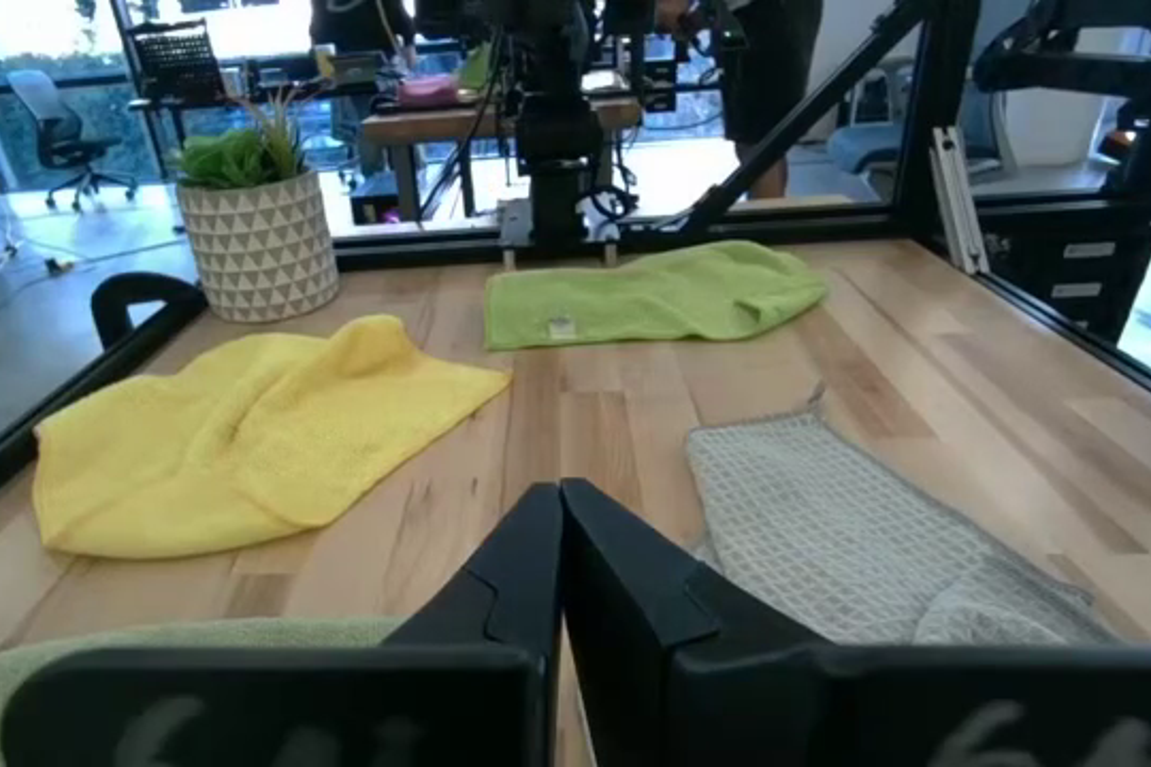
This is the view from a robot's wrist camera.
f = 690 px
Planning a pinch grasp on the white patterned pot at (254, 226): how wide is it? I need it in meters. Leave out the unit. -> 0.12
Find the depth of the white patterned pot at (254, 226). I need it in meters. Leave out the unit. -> 0.61
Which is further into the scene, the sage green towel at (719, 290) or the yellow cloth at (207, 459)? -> sage green towel
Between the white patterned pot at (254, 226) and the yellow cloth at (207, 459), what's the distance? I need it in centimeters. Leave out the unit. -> 25
